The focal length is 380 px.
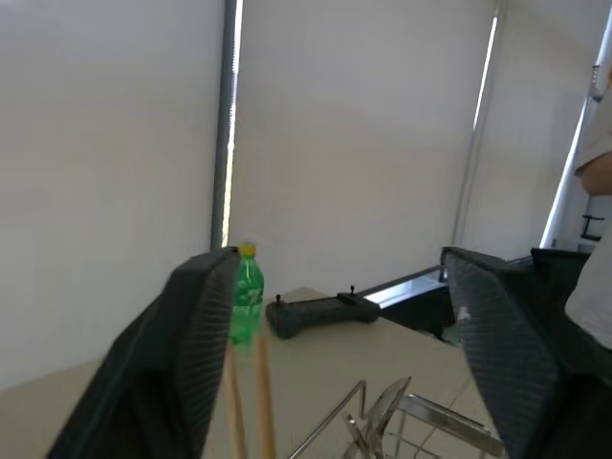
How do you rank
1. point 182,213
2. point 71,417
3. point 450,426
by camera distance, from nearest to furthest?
point 71,417
point 450,426
point 182,213

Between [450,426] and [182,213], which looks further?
[182,213]

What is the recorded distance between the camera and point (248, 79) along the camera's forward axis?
2.972 feet

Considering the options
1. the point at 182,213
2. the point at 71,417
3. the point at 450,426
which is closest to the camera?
the point at 71,417

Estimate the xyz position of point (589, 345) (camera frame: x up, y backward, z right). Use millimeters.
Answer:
(-20, -64, 48)

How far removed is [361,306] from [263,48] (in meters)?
0.65

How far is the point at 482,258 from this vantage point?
0.292 feet

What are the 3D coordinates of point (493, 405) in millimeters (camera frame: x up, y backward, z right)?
(-37, -79, 39)

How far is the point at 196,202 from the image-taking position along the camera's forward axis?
2.833ft

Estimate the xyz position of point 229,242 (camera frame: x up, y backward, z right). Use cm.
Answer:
(-3.1, -97.7, -19.8)

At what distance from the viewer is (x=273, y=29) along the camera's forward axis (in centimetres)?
92.0

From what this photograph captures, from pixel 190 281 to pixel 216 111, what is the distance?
2.779 ft

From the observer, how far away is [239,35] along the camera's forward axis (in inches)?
33.89

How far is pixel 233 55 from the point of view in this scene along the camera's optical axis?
2.823 ft

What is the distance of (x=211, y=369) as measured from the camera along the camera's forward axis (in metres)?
0.08

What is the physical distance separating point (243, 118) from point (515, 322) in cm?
91.9

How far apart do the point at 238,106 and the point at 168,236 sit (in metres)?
0.35

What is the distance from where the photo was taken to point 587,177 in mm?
836

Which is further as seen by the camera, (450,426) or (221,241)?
(221,241)

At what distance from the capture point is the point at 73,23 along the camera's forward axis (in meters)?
0.62

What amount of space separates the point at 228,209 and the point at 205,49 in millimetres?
366

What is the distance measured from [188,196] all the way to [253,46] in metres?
0.39
